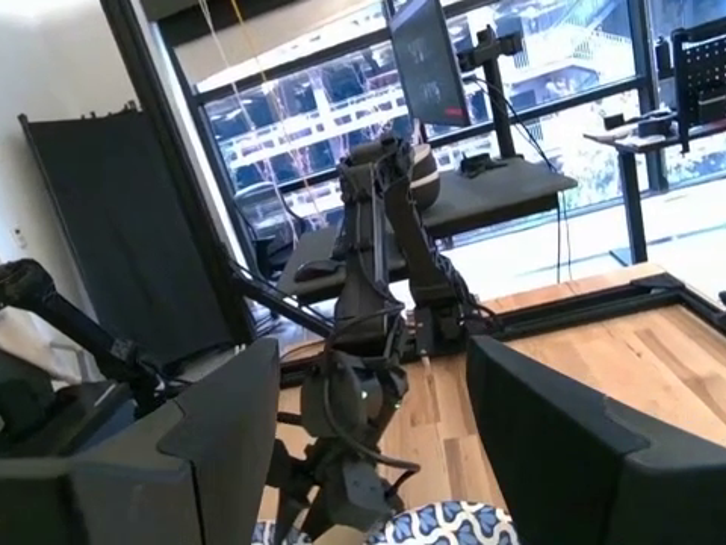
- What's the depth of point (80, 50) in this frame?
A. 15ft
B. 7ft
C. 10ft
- C
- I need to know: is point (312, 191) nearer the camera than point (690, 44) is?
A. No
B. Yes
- A
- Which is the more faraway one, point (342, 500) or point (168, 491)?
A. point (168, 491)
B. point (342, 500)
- B
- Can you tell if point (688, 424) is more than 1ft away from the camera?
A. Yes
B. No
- A
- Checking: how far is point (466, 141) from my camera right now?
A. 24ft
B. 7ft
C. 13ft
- B
